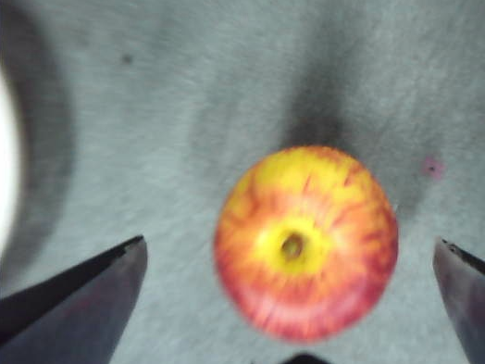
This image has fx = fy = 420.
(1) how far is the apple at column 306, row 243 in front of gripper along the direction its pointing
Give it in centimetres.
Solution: 1.2 cm.
